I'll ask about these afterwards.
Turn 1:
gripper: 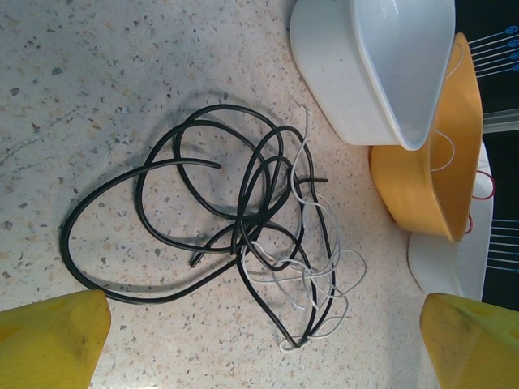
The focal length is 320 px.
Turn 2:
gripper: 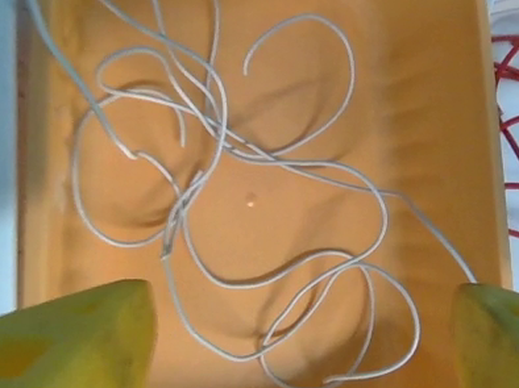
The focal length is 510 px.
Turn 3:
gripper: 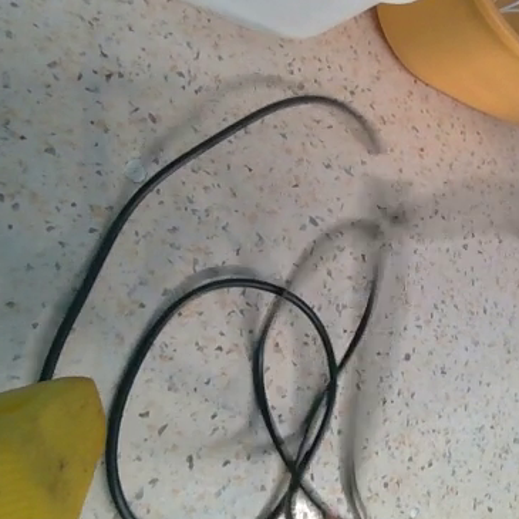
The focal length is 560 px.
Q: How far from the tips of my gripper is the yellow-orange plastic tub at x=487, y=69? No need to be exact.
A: About 0.20 meters.
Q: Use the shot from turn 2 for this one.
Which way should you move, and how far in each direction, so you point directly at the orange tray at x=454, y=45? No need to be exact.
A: 0.06 meters to the right and 0.00 meters up in the tool frame.
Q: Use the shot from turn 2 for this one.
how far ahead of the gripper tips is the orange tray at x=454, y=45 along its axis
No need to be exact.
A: 0.14 meters along the approach axis.
